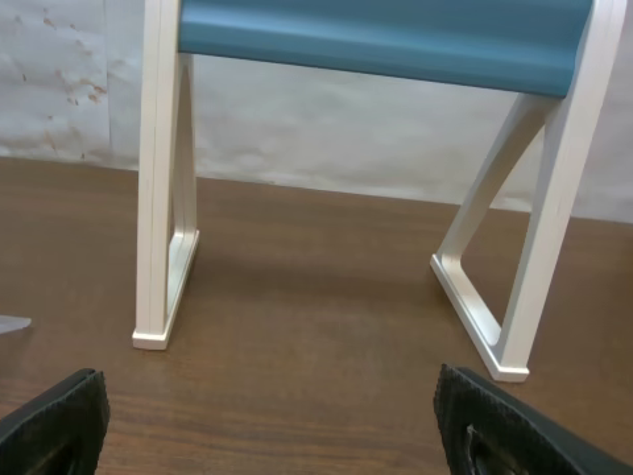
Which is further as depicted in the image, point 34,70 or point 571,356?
point 34,70

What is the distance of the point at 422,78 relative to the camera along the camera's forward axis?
29.9 centimetres

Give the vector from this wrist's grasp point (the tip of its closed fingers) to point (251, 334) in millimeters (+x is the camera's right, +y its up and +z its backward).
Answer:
(-45, -50, -260)

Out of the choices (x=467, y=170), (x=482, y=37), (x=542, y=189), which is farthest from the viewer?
(x=467, y=170)

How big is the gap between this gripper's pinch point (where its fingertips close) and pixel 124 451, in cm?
21.2

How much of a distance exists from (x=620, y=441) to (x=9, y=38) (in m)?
0.75

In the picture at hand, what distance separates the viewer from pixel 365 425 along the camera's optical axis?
30.2cm

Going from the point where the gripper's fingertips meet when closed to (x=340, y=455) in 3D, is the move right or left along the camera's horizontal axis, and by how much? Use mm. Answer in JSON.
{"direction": "right", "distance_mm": 25}

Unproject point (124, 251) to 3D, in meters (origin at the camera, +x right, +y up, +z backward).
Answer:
(-0.197, -0.014, -0.427)

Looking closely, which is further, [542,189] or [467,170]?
[467,170]

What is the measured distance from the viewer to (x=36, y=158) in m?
0.58

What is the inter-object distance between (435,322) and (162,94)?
0.31 meters

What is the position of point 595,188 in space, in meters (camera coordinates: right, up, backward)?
(0.409, 0.073, -0.678)

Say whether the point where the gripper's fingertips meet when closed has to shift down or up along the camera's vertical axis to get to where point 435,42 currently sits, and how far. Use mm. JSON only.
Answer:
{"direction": "up", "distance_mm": 158}

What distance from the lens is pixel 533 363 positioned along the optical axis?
38.6cm

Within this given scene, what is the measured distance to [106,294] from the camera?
0.37 m

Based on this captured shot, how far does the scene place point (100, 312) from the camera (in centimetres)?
34.8

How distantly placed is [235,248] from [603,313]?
38.8cm

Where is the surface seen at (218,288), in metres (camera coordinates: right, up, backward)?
(-0.094, -0.048, -0.404)

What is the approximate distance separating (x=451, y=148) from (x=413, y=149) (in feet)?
0.18

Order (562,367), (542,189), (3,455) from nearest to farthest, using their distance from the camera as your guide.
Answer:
(3,455) < (542,189) < (562,367)

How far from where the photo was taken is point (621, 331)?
450 millimetres

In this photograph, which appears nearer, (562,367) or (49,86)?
(562,367)

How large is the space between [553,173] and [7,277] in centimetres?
45.1

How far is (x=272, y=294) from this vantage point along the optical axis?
41.0cm

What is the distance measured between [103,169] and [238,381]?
1.372 ft

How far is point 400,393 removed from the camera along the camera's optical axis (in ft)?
1.09
